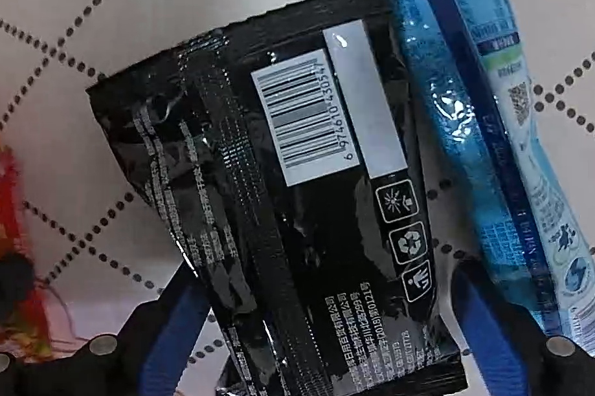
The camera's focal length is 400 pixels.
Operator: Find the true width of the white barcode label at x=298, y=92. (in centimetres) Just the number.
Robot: 1.6
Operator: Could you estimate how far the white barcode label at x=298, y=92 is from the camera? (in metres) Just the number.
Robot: 0.080
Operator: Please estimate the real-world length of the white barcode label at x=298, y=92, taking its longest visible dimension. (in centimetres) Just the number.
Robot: 2.5
